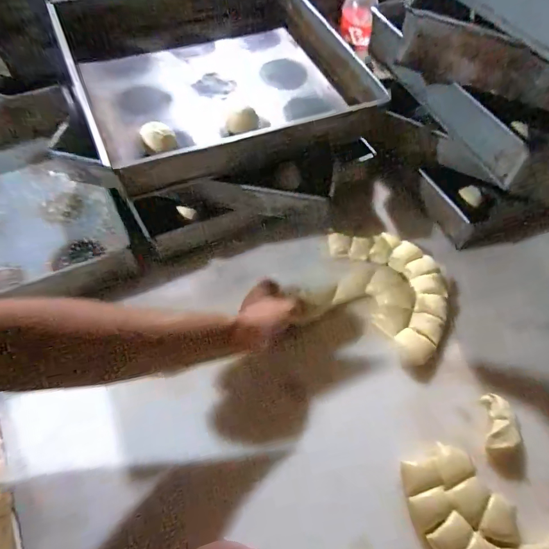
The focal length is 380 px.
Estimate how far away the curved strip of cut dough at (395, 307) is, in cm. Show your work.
Edges: (327, 237), (444, 333)
Physical span: about 24.3 cm
Apparent span = sqrt((444 - 327)^2 + (333 - 237)^2) = 151 px
Depth = focal length * physical span / apparent span = 380 * 24.3 / 151 = 61.2 cm
